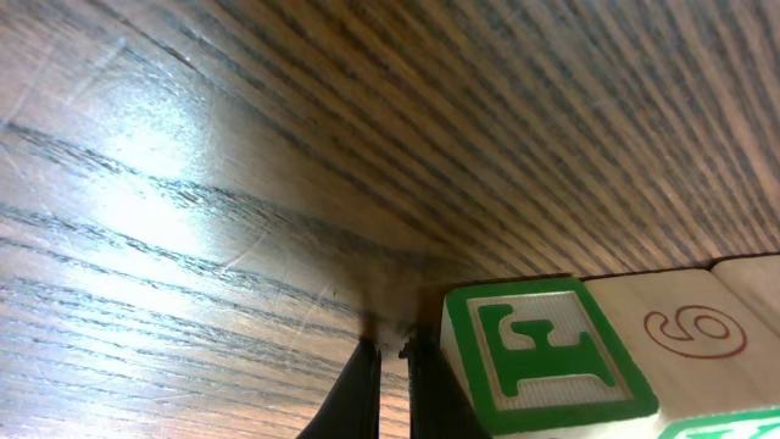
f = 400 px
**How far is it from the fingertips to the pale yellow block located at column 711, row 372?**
I estimate 63 millimetres.

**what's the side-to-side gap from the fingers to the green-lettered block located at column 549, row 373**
For the green-lettered block located at column 549, row 373: 29 millimetres right.

